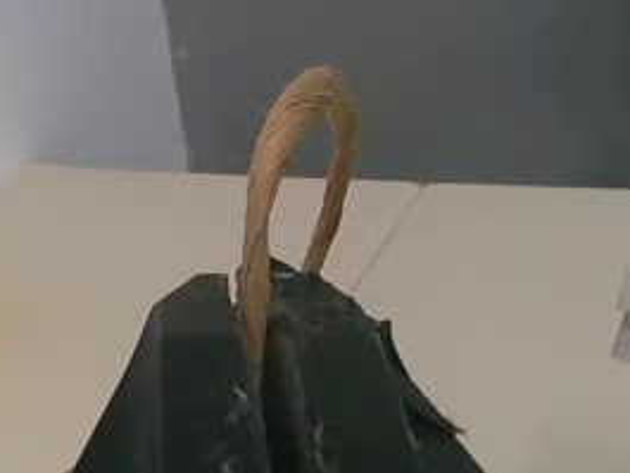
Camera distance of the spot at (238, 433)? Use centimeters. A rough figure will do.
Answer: 6 cm
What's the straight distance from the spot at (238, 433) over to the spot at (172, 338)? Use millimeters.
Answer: 13 mm
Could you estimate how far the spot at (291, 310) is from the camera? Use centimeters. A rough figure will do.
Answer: 8 cm
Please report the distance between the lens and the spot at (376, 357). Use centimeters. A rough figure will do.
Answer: 7 cm
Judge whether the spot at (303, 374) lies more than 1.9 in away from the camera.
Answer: yes
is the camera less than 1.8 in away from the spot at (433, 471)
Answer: no
